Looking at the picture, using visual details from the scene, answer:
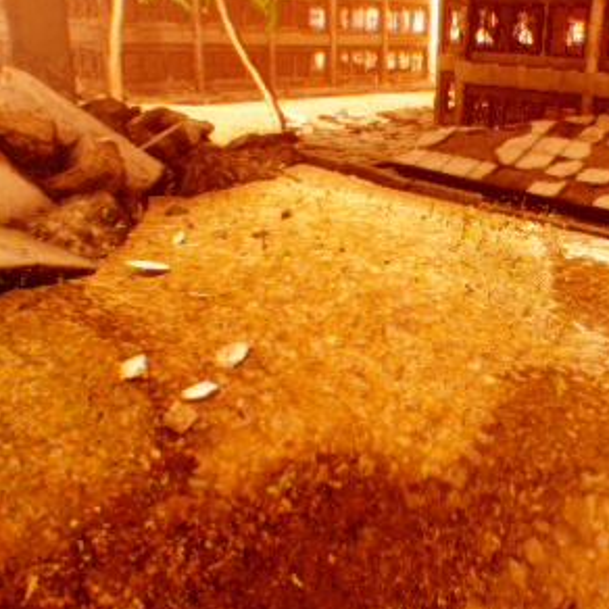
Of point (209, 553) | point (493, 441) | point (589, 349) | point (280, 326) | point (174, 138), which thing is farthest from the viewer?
point (174, 138)

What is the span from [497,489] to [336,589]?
86.0 inches

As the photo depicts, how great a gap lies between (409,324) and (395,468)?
2481 millimetres

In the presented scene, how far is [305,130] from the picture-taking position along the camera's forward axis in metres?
27.6

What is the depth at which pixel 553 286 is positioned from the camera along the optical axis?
12401 millimetres

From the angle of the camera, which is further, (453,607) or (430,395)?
(430,395)

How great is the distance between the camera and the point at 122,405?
793cm

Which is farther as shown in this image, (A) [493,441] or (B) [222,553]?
(A) [493,441]

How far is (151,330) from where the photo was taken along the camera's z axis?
8.91 metres

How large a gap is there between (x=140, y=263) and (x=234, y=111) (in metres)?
21.4

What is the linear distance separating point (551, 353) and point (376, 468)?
2986 mm

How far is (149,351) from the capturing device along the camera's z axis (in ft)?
28.3

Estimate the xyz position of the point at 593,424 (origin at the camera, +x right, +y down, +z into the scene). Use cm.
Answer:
(385, 159, 841)

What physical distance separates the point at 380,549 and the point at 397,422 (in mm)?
1549

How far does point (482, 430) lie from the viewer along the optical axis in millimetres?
8370

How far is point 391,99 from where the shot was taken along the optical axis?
37750 mm

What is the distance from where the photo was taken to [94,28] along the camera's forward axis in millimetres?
35596

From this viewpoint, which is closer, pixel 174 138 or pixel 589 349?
pixel 589 349

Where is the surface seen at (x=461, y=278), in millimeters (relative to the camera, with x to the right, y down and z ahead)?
(2779, -462, 11225)

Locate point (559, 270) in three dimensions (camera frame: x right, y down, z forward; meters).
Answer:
(5.28, -0.70, 12.93)

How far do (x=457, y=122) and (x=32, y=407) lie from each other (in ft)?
61.5

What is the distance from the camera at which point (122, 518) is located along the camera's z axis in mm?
7017

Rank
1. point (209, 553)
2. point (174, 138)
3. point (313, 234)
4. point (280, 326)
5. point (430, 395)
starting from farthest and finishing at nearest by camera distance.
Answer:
point (174, 138) → point (313, 234) → point (280, 326) → point (430, 395) → point (209, 553)
